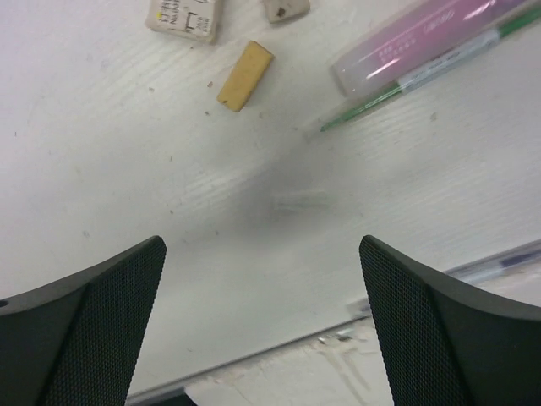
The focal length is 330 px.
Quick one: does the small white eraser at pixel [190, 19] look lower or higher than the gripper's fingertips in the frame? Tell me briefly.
In the frame, the small white eraser at pixel [190, 19] appears higher than the gripper's fingertips.
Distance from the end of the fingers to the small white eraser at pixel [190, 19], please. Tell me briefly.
116 millimetres away.
